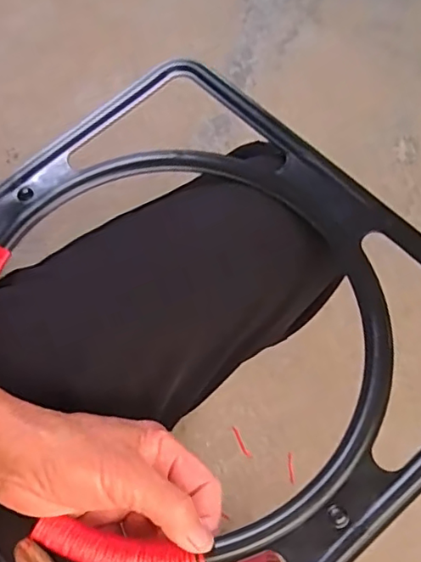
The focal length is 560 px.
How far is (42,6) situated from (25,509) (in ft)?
3.358

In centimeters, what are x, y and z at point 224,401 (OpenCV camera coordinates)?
(2.1, 20.2, 89.0)

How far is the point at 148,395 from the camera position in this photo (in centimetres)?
37.3

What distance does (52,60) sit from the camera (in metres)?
1.092

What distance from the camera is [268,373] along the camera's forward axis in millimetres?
888

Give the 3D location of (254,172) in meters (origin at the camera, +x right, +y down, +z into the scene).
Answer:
(0.028, -0.069, 0.398)

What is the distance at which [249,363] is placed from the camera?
0.896 metres

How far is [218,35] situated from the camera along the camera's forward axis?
1.092 metres

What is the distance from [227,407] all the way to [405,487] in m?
0.602

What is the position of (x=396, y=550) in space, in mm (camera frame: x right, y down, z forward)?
(288, 421, 834)

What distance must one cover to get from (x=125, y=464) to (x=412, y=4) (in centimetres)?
109.6

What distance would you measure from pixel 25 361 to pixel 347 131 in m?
0.778

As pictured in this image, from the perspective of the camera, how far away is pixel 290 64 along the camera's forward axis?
105.2 centimetres

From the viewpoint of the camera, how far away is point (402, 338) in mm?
906

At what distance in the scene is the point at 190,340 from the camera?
0.367m

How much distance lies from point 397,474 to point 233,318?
14.0 centimetres

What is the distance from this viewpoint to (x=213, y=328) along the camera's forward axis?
372 millimetres
